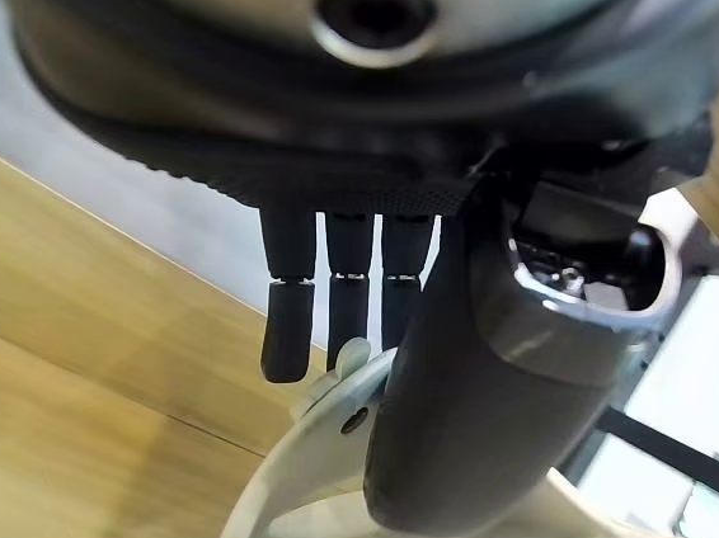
(1) How far is point x=562, y=503 from where the picture was taken? Measure in meters.
Solution: 0.10
(2) What's the camera's distance to point x=460, y=534? Measure in meters.
Solution: 0.08
(3) Judging from the image, how far is point x=686, y=81 from point x=121, y=83? Measure in meters.
Solution: 0.07
